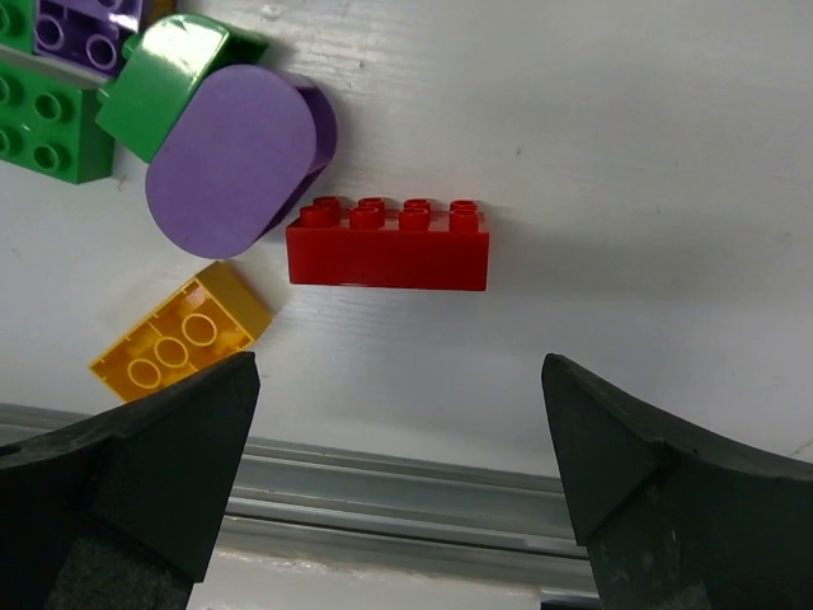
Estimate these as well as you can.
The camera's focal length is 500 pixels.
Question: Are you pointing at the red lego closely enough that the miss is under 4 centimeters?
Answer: Yes

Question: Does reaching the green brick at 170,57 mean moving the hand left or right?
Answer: Left

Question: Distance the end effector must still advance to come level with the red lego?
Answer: 3.1 centimeters

